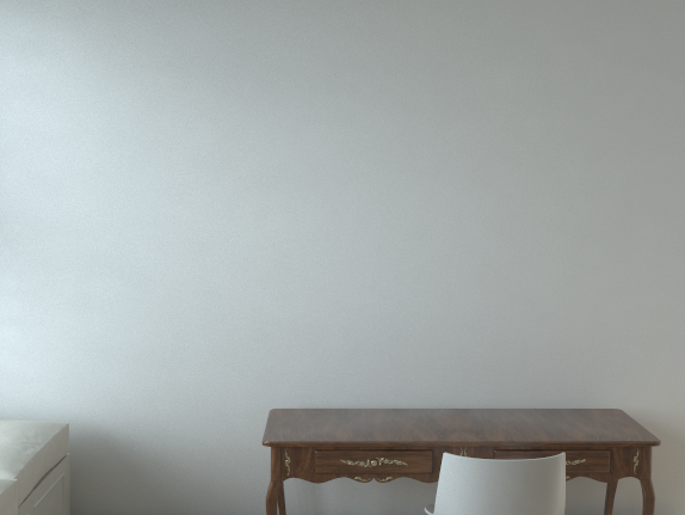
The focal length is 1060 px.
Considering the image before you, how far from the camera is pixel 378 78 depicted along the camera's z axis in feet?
14.2

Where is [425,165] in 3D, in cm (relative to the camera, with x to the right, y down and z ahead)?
(34, -38, 436)

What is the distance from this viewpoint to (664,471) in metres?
4.47

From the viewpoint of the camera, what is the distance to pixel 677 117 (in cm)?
435

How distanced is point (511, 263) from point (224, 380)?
4.20 ft

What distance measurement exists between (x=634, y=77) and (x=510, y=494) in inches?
74.8

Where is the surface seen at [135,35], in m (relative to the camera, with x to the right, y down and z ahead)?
(-0.84, -0.90, 4.30)

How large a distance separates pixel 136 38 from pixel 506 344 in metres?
1.97

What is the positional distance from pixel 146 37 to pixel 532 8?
5.22 ft

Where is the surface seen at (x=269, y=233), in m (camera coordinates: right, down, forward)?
(-0.30, -0.10, 4.37)

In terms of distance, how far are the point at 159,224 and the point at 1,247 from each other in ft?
2.11

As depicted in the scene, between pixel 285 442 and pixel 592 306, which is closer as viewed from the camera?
pixel 285 442

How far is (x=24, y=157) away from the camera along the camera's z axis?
4329mm

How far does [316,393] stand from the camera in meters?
4.42

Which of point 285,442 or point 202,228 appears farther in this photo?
point 202,228

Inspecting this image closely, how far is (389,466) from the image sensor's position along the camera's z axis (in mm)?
3809

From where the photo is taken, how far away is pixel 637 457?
383cm

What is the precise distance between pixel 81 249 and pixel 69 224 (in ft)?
0.37

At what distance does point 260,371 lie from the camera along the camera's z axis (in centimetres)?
441

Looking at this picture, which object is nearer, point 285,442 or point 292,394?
point 285,442

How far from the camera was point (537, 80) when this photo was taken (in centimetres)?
433
